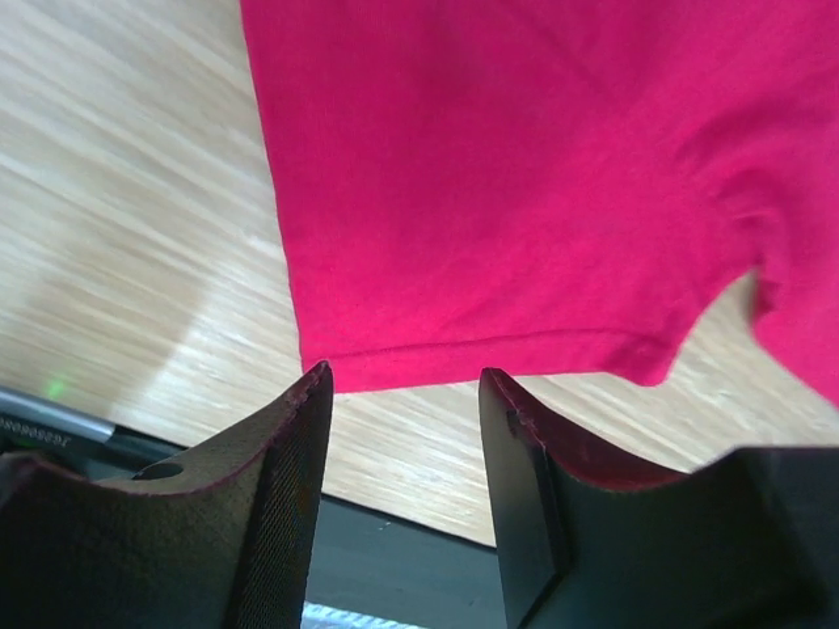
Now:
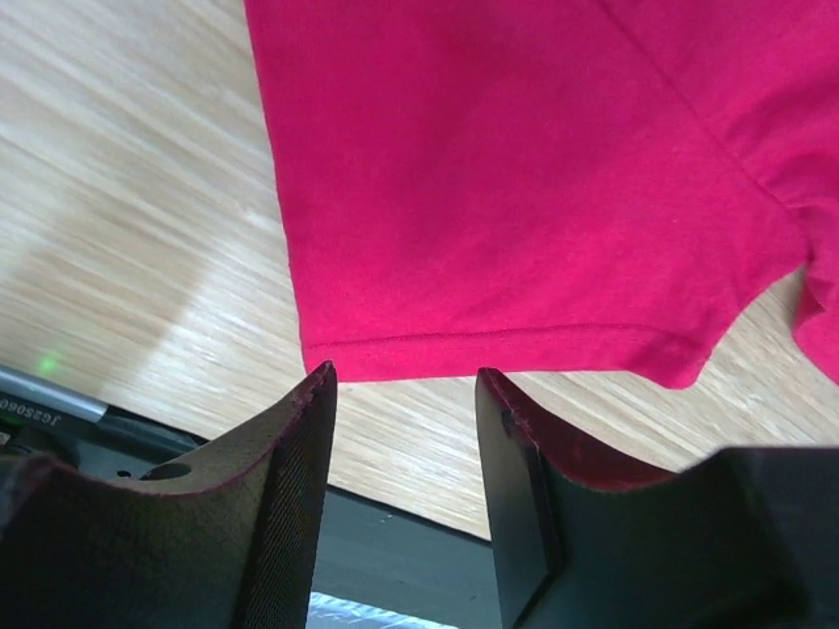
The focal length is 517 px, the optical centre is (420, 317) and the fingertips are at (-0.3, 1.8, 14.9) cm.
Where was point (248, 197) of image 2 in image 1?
[252, 225]
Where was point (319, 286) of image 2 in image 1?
[316, 302]
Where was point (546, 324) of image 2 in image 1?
[527, 331]
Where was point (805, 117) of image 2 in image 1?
[745, 137]
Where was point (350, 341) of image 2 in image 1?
[347, 353]
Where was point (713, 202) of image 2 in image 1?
[670, 215]
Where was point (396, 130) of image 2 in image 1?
[384, 158]
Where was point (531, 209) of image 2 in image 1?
[508, 225]
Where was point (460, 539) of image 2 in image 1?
[457, 544]
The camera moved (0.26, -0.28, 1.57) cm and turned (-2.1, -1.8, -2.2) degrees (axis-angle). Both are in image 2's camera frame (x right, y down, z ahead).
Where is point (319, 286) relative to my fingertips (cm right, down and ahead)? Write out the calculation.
Match in image 1: (316, 302)
Lens distortion: small
Without the rotation = (316, 302) rotated by (2.1, 1.8, 2.2) degrees = (334, 279)
Parallax in x = 334 - 319 = 15 px
Pixels from centre = 334 - 420 = -86 px
Depth = (focal length * move right - pixels from centre * move ahead) / parallax = (517 * 0.26 - (-86) * 1.57) / 15 = (134.42 - (-135.02)) / 15 = 269.44 / 15 = 18.0 cm
Right of the camera = (x - centre x) * depth / focal length = (319 - 420) * 18.0 / 517 = -3.5 cm
Down from the camera = (y - centre y) * depth / focal length = (286 - 317) * 18.0 / 517 = -1.1 cm
Offset = (right, down, depth) - fingertips = (-3.5, -1.1, 18.0) - (-0.3, 1.8, 14.9) = (-3.2, -2.9, 3.1) cm
If I closed now, would that point be between the fingertips? no
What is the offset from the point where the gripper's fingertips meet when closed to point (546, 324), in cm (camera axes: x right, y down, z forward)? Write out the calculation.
Match in image 1: (527, 331)
Lens distortion: small
Without the rotation = (527, 331) rotated by (2.1, 1.8, 2.2) degrees = (544, 317)
Parallax in y = 317 - 324 = -7 px, too small to triangulate
Estimated depth ≈ 20.0 cm
Right of the camera = (x - centre x) * depth / focal length = (546 - 420) * 20.0 / 517 = 4.9 cm
Down from the camera = (y - centre y) * depth / focal length = (324 - 317) * 20.0 / 517 = 0.3 cm
Offset = (right, down, depth) - fingertips = (4.9, 0.3, 20.0) - (-0.3, 1.8, 14.9) = (5.2, -1.5, 5.1) cm
If I closed now, would that point be between the fingertips? no
